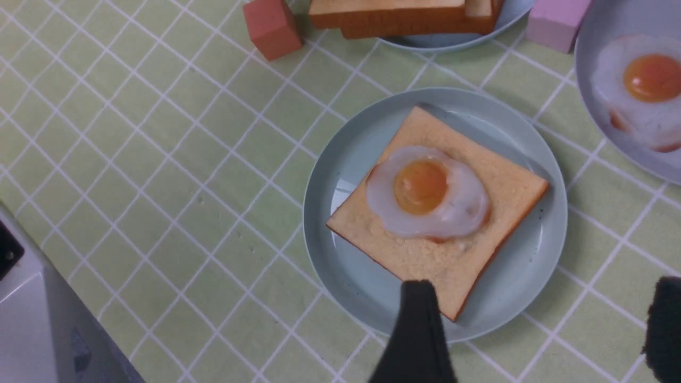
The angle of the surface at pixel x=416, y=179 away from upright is 82 deg.
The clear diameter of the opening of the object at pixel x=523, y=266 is 17.9 cm.
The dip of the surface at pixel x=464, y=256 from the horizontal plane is 4 deg.
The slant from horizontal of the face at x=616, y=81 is 3 deg.
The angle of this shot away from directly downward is 22 deg.
